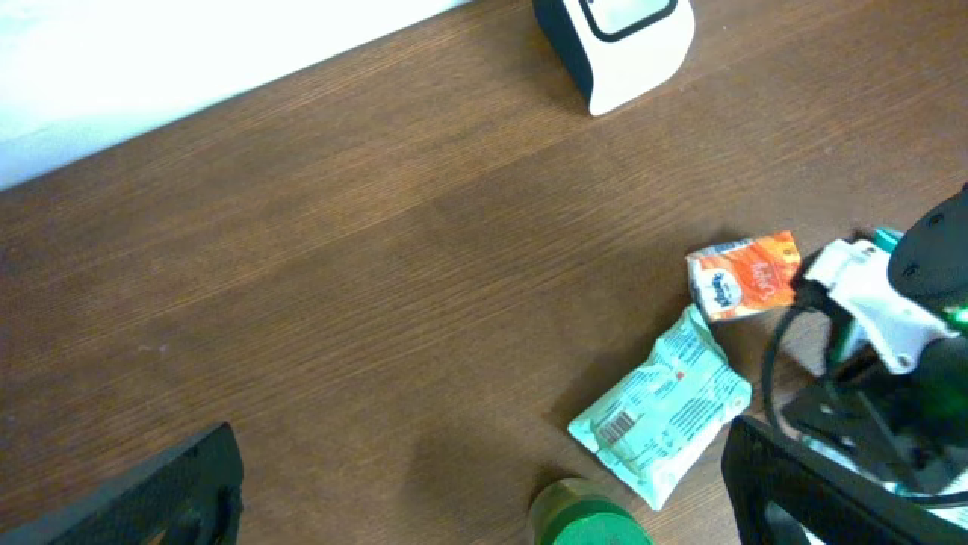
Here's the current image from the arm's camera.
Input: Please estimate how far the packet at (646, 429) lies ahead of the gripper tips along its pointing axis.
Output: Roughly 18.8 cm.
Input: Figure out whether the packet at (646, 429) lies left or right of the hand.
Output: Right.
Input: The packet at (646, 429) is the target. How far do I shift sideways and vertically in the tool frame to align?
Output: 11.2 cm right, 17.3 cm down.
